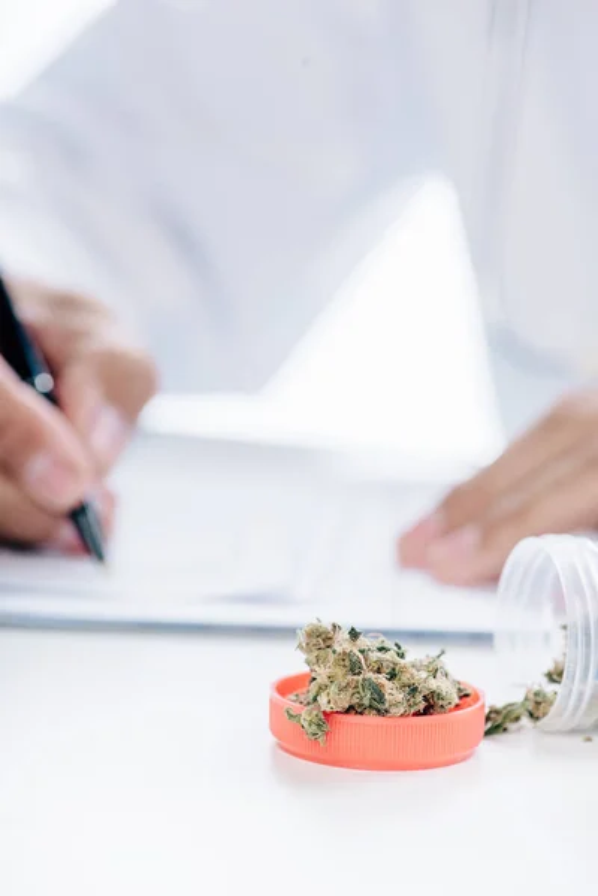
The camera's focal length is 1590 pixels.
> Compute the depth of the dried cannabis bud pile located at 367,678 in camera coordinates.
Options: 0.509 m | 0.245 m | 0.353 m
0.353 m
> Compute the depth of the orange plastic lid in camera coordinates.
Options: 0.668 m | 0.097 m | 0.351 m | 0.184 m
0.351 m
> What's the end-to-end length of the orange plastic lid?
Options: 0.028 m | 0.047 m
0.047 m
